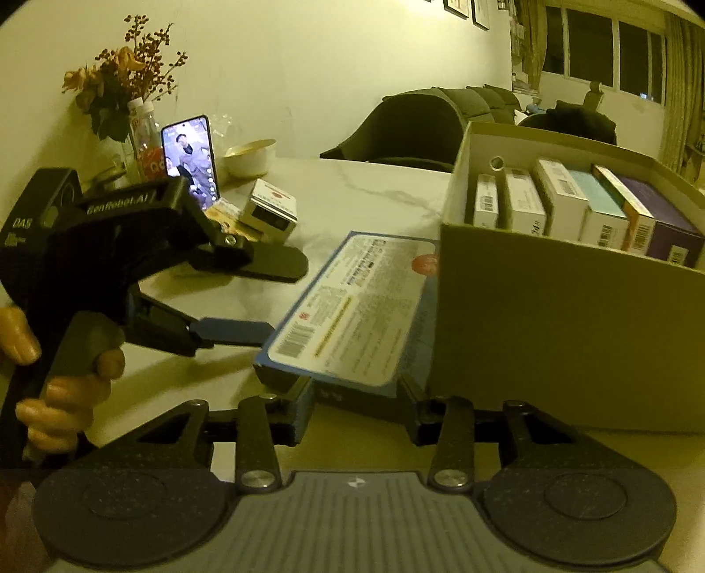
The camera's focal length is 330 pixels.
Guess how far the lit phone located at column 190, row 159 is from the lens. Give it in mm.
394 millimetres.
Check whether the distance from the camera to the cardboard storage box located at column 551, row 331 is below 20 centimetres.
Yes.
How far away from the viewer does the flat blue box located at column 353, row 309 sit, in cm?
23.0 centimetres.
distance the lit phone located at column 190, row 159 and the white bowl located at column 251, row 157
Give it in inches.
6.6 inches.
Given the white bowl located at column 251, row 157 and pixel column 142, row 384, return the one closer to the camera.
Pixel column 142, row 384.
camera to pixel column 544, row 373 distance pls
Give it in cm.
13.6 centimetres.
